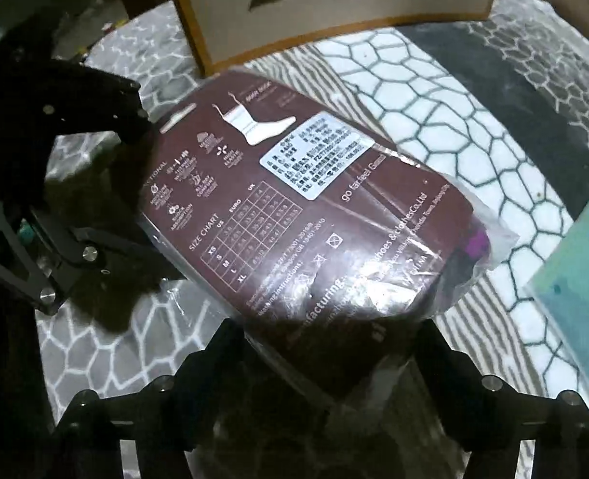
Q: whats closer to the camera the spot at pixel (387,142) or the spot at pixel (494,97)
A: The spot at pixel (387,142).
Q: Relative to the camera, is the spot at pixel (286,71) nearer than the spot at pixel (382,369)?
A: No.
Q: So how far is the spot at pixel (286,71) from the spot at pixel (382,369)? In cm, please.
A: 21.5 cm.
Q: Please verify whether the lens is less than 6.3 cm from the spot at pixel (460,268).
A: No.
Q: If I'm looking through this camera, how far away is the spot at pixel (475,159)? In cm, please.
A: 16.2 cm.
